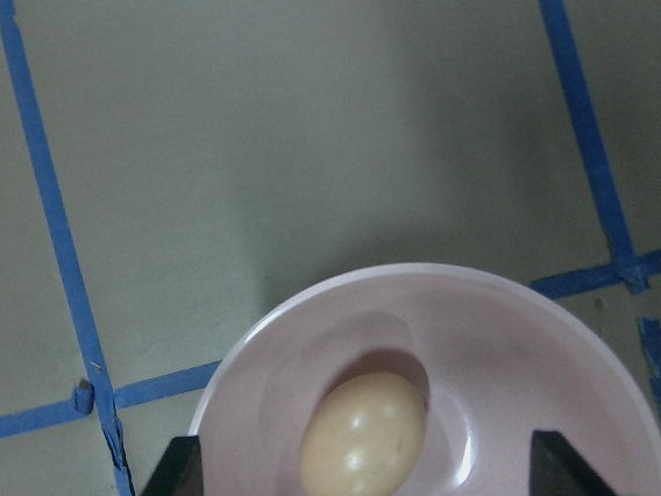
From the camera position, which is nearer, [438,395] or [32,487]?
[438,395]

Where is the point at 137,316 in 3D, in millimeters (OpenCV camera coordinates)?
(-88, 31, 246)

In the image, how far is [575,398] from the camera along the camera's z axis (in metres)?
0.184

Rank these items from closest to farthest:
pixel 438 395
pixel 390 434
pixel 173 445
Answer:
1. pixel 173 445
2. pixel 390 434
3. pixel 438 395

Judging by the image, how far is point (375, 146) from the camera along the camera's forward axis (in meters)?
0.237

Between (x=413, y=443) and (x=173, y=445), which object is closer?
(x=173, y=445)

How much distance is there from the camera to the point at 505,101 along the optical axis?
23.3 cm

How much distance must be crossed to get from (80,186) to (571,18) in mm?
230

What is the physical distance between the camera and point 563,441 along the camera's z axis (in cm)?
13.8

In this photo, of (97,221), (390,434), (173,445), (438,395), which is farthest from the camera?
(97,221)

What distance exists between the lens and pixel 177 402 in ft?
0.800

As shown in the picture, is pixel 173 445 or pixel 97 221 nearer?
pixel 173 445

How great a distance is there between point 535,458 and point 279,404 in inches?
4.13

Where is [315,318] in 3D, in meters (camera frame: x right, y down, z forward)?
(-0.005, 0.025, 0.193)

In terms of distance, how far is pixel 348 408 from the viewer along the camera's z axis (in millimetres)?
203

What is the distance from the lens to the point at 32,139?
0.821 feet

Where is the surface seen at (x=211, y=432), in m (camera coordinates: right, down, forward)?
(-0.040, 0.062, 0.181)

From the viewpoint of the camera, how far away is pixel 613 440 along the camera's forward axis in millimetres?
176

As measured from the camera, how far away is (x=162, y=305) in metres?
0.245

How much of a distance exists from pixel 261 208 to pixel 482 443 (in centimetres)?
13.7

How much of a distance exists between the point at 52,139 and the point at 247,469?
0.173m

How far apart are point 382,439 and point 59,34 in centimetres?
23.0

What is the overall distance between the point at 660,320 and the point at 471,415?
0.290 ft
